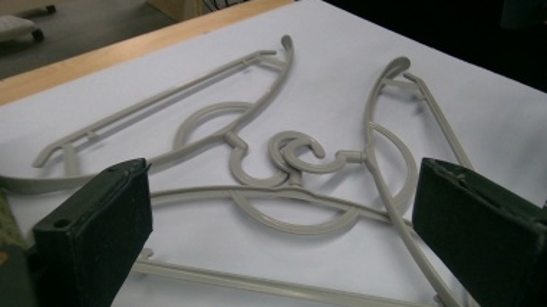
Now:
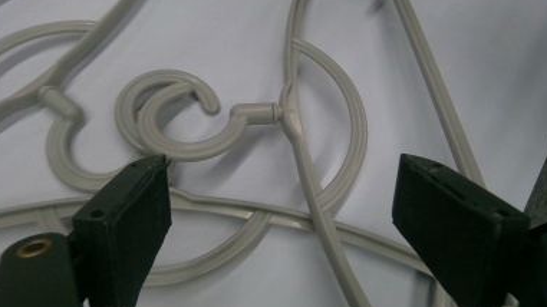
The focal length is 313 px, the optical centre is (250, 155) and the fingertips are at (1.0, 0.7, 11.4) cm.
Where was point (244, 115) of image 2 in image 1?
[344, 155]
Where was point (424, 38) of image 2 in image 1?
[451, 130]
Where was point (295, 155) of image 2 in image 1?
[375, 179]
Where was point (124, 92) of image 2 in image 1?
[271, 139]
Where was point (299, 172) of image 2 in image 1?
[378, 189]
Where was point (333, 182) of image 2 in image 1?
[399, 195]
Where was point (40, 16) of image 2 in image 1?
[220, 98]
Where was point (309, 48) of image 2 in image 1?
[379, 127]
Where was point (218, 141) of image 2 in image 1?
[330, 166]
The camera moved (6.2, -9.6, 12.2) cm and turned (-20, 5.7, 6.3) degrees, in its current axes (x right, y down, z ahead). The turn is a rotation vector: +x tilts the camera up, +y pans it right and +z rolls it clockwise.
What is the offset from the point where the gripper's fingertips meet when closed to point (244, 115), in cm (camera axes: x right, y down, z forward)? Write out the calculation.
In image 1: (344, 155)
Lens distortion: small
Corrected for the turn = (344, 155) rotated by (20, -5.7, -6.3) degrees = (309, 33)
Disparity in y = 33 − 115 = -82 px
Pixels from centre = 33 − 155 = -122 px
Depth = (focal length × move down − pixels from centre × move ahead) / disparity = (313 × (-9.6) − (-122) × 12.2) / (-82) = (-3004.8 − (-1488.4)) / (-82) = -1516.4 / (-82) = 18.5 cm
Right of the camera = (x − centre x) × depth / focal length = (244 − 250) × 18.5 / 313 = -0.4 cm
Down from the camera = (y − centre y) × depth / focal length = (115 − 155) × 18.5 / 313 = -2.4 cm
From the fingertips = (right, down, depth) − fingertips = (-0.4, -2.4, 18.5) − (1.0, 0.7, 11.4) = (-1.4, -3.1, 7.1) cm
Would the fingertips close on that exact spot? no
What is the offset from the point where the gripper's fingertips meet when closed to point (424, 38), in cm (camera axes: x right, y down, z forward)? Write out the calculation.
In image 1: (451, 130)
Lens distortion: small
Corrected for the turn = (451, 130) rotated by (20, -5.7, -6.3) degrees = (417, -5)
Disparity in y = -5 − 38 = -43 px
Pixels from centre = -5 − 155 = -160 px
Depth = (focal length × move down − pixels from centre × move ahead) / disparity = (313 × (-9.6) − (-160) × 12.2) / (-43) = (-3004.8 − (-1952)) / (-43) = -1052.8 / (-43) = 24.5 cm
Right of the camera ≈ 13.8 cm
Down from the camera ≈ -9.2 cm
From the fingertips = (right, down, depth) − fingertips = (13.8, -9.2, 24.5) − (1.0, 0.7, 11.4) = (12.8, -9.9, 13.1) cm
Would the fingertips close on that exact spot? no
